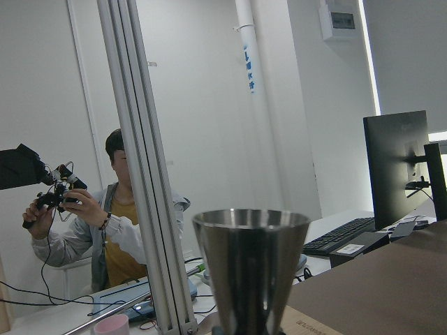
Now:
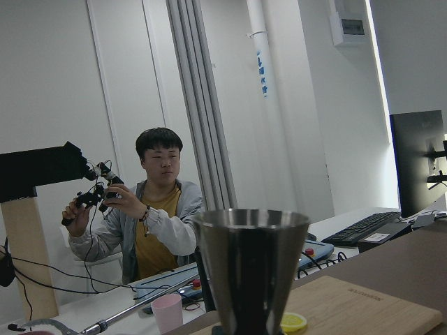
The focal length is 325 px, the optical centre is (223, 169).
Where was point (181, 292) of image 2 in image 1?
[137, 309]
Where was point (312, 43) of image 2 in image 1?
[300, 38]
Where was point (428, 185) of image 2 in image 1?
[406, 192]
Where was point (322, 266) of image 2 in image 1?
hidden
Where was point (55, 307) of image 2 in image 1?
[7, 321]
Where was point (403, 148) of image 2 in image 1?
[378, 154]
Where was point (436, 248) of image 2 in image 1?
[405, 267]
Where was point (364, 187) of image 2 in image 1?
[353, 187]
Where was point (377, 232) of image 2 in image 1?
[352, 242]
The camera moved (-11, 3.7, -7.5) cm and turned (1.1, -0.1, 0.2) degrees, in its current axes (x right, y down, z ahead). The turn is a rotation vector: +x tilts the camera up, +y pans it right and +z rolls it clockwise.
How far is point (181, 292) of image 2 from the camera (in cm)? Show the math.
Same point in image 1: (137, 309)
Lens distortion: small
Corrected for the turn = (137, 309) rotated by (-1.1, 0.1, -0.2) degrees = (137, 317)
Shift in x = 137 - 181 = -44 px
Pixels from centre = 137 - 223 = -86 px
Depth = (focal length * move right - pixels from centre * move ahead) / shift = (325 * (-11) - (-86) * (-7.5)) / (-44) = (-3575 - 645) / (-44) = -4220 / (-44) = 95.9 cm
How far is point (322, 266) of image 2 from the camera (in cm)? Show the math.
Same point in image 1: hidden, so can't triangulate
Estimated depth: about 104.7 cm
